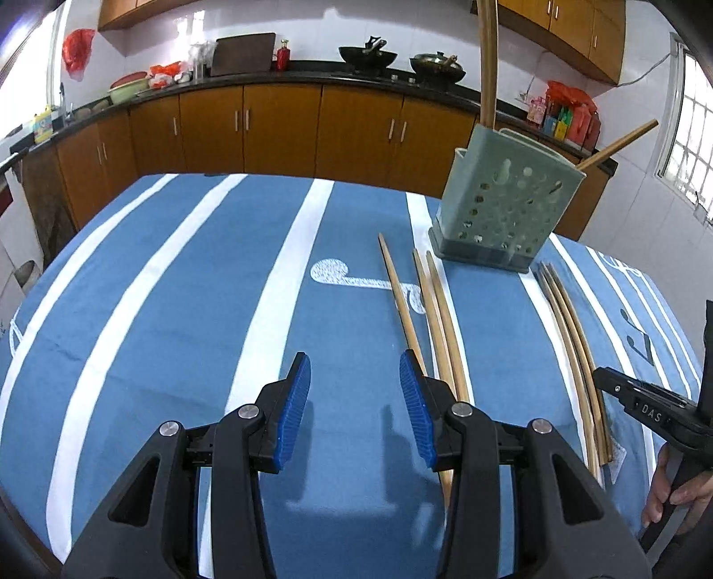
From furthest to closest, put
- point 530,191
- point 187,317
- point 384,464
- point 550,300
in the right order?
point 550,300, point 530,191, point 187,317, point 384,464

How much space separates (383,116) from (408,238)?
3.702ft

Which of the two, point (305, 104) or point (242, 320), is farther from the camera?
point (305, 104)

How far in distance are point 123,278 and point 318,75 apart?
51.16 inches

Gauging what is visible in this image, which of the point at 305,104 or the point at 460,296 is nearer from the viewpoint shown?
the point at 460,296

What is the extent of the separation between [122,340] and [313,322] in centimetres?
15.7

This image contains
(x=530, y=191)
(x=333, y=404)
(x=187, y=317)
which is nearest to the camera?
(x=333, y=404)

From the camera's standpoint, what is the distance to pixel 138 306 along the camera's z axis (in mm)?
179

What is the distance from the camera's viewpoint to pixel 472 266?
0.28 meters

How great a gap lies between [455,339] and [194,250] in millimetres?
251

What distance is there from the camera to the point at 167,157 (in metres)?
1.17

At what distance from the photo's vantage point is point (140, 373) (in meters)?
0.14

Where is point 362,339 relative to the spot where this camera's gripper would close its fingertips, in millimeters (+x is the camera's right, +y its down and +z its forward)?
(5, 1, 66)

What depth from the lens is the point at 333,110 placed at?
1098mm

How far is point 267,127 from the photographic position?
1.14 metres

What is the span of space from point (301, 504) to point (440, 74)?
1.69 metres

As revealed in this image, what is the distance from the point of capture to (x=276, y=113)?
109.1 centimetres

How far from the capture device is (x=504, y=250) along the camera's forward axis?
10.66 inches

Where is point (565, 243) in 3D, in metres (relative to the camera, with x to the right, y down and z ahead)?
(0.384, -0.083, 0.390)

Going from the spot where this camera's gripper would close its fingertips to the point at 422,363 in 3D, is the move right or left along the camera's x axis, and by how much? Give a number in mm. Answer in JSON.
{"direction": "right", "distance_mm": 47}

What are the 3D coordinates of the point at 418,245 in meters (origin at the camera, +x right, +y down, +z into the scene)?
(0.069, -0.048, 0.292)

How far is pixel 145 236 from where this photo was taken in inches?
9.50

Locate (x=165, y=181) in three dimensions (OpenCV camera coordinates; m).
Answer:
(-0.306, -0.174, 0.339)

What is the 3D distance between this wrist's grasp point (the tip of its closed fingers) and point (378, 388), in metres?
0.05

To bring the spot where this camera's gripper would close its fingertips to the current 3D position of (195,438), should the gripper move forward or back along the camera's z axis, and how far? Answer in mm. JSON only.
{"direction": "back", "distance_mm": 64}

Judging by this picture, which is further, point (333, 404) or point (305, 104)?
point (305, 104)

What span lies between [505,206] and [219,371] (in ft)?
0.92
